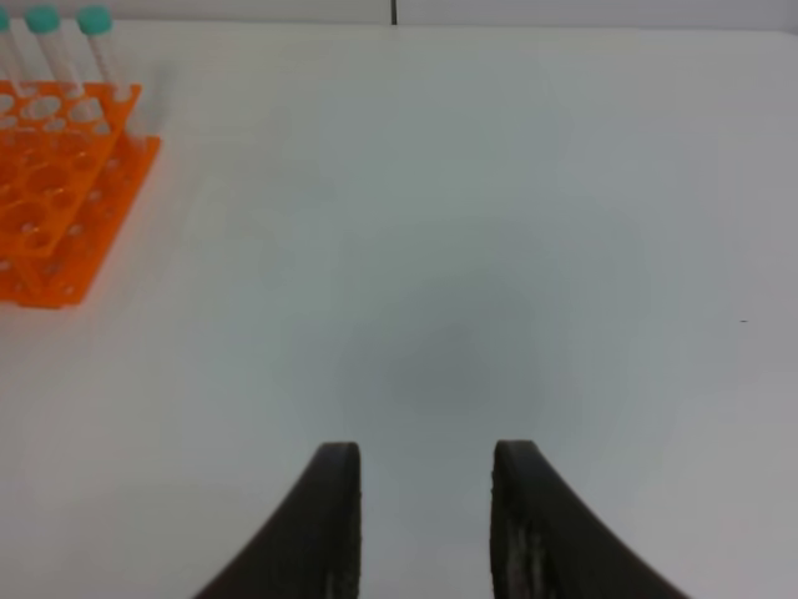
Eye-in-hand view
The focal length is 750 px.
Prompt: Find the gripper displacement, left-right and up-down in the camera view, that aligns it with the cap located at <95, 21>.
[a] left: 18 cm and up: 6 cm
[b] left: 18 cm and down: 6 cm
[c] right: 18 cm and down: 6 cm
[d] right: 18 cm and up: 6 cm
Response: [a] left: 18 cm and up: 6 cm

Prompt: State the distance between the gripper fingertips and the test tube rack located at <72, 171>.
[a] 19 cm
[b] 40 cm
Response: [b] 40 cm

